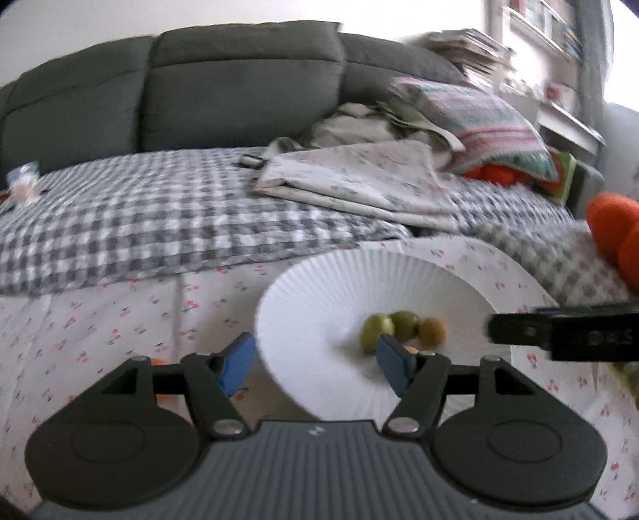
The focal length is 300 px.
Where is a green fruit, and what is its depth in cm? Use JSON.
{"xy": [378, 324], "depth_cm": 24.8}
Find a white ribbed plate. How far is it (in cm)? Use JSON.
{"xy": [314, 311], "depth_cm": 26.8}
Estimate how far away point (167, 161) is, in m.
0.60
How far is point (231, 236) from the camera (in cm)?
34.8
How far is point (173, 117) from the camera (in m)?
0.68
